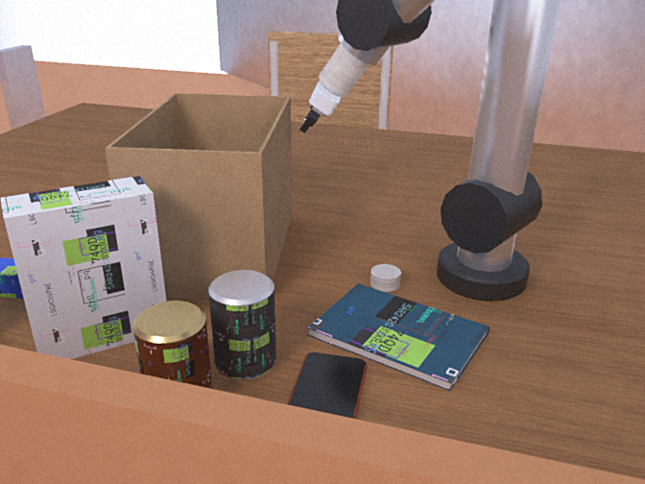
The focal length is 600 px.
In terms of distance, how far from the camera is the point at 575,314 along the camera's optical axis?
2.729ft

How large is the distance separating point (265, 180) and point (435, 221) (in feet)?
1.379

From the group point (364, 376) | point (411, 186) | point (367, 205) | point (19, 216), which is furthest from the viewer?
point (411, 186)

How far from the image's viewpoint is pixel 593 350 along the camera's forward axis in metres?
0.759

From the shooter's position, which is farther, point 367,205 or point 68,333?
point 367,205

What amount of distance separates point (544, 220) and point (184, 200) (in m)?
0.671

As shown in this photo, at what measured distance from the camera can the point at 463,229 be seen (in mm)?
840

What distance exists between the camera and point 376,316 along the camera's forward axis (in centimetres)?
79.9

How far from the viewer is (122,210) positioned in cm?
68.3

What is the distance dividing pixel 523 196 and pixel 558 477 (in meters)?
0.661

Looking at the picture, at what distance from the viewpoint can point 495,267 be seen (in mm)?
862

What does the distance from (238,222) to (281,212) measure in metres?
0.180

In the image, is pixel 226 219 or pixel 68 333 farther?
pixel 226 219

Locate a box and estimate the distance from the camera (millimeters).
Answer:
(85,262), 687 millimeters

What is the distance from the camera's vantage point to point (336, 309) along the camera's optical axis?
2.666ft

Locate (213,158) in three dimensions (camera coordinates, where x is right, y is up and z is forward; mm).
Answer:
(-137, 105, 755)

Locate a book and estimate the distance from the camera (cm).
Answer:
(401, 334), 76.4 cm

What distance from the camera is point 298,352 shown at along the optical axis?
0.746 meters

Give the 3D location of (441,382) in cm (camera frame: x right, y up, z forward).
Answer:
(13.7, -16.1, 69.1)

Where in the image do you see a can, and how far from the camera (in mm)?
[243,324], 659 mm
